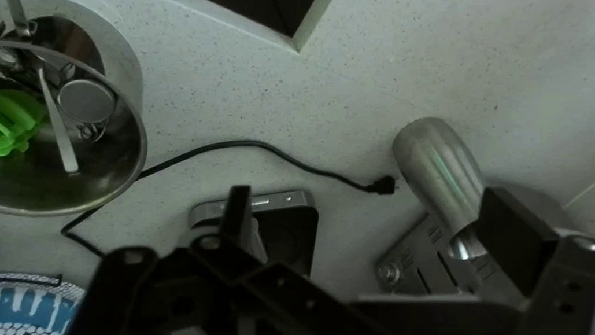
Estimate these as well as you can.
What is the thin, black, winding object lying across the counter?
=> A power cord with a plug
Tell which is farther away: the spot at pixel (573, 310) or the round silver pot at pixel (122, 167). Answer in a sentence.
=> Of the pair the spot at pixel (573, 310) and the round silver pot at pixel (122, 167), the one farther out is the round silver pot at pixel (122, 167).
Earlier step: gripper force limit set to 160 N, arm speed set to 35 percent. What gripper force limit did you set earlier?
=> The gripper force limit was set to 160 N.
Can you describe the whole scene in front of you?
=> You are looking at a pale speckled counter with a round metal container at the left holding metal items and something bright green. A black cord with a plug runs across the counter, and a silvery cylindrical object and a grey slotted object are at the right. Dark gripper parts cover some of the bottom of the view, and a blue and white patterned item shows in the lower left corner.
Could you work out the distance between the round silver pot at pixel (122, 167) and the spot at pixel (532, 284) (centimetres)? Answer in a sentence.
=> In the real scene, the round silver pot at pixel (122, 167) and the spot at pixel (532, 284) are separated by 34.4 cm, point to point.
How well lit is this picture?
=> It is rather dim, with the dark parts near the bottom showing little detail.
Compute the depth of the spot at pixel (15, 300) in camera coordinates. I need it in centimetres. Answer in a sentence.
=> The distance between the camera and the spot at pixel (15, 300) comes out to 55.9 cm.
